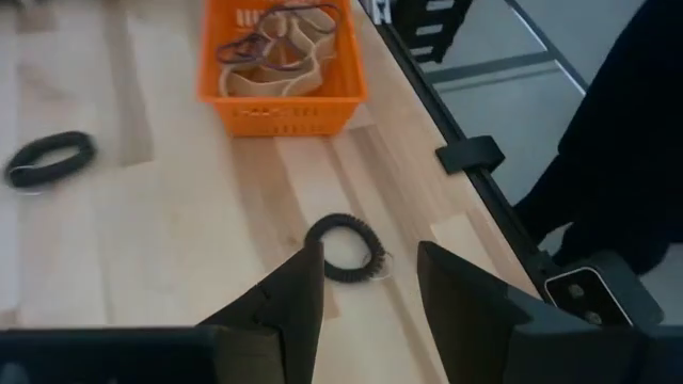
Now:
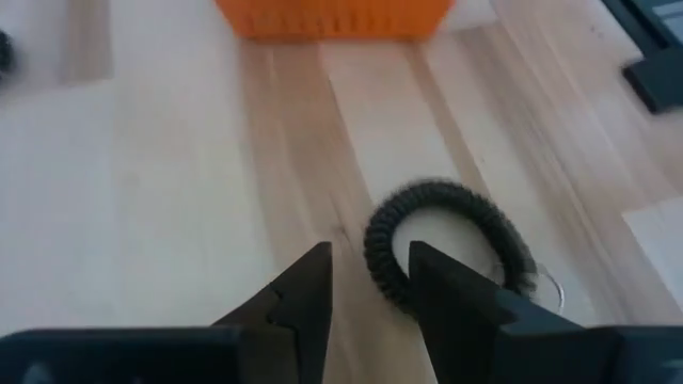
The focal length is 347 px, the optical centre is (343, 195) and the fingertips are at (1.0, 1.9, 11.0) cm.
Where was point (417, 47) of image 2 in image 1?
[329, 139]
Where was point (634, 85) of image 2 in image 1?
[440, 160]
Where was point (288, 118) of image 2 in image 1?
[260, 181]
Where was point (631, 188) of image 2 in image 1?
[435, 212]
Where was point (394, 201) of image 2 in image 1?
[319, 224]
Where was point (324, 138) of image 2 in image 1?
[281, 191]
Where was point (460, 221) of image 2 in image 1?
[351, 233]
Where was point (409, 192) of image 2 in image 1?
[326, 219]
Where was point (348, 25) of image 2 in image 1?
[291, 129]
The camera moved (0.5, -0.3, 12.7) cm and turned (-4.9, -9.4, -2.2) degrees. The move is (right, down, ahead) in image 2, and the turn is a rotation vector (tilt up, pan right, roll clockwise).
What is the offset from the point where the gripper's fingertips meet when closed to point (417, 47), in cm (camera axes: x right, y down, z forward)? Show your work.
In image 1: (329, 139)
Lens distortion: small
Corrected for the turn = (329, 139) rotated by (4.9, 9.4, 2.2) degrees = (389, 108)
Parallax in y = 108 - 47 = 61 px
Pixels from centre = 108 - 195 = -87 px
Depth = (focal length * move down - pixels from centre * move ahead) / parallax = (347 * (-0.3) - (-87) * 12.7) / 61 = (-104.1 - (-1104.9)) / 61 = 1000.8 / 61 = 16.4 cm
Right of the camera = (x - centre x) * depth / focal length = (417 - 343) * 16.4 / 347 = 3.5 cm
Down from the camera = (y - centre y) * depth / focal length = (47 - 195) * 16.4 / 347 = -7.0 cm
From the fingertips = (right, down, depth) - fingertips = (3.5, -7.0, 16.4) - (1.0, 1.9, 11.0) = (2.5, -8.9, 5.4) cm
Between the fingers? no
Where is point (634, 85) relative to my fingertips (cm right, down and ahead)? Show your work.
In image 1: (440, 160)
Lens distortion: small
Corrected for the turn = (440, 160) rotated by (4.9, 9.4, 2.2) degrees = (509, 132)
Parallax in x = 509 - 634 = -125 px
Pixels from centre = 509 - 343 = 166 px
Depth = (focal length * move right - pixels from centre * move ahead) / parallax = (347 * 0.5 - 166 * 12.7) / (-125) = (173.5 - 2108.2) / (-125) = -1934.7 / (-125) = 15.5 cm
Right of the camera ~ 13.2 cm
Down from the camera ~ -5.0 cm
From the fingertips = (right, down, depth) - fingertips = (13.2, -5.0, 15.5) - (1.0, 1.9, 11.0) = (12.2, -6.9, 4.5) cm
Between the fingers? no
